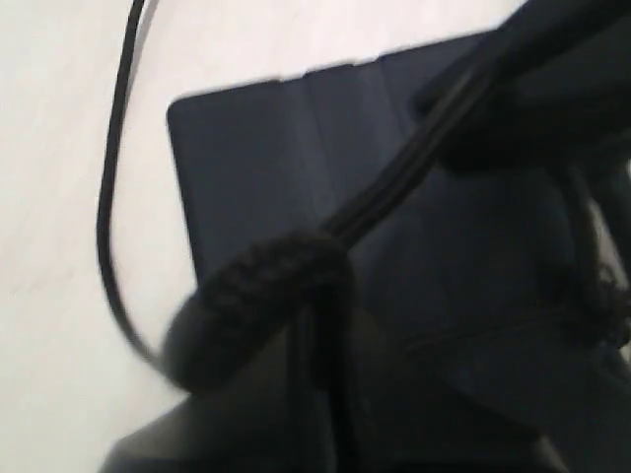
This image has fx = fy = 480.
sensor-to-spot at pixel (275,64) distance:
0.294 metres
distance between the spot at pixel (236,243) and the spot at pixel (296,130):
0.060 metres
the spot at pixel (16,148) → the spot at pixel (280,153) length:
0.180 metres
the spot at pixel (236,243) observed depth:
0.219 metres
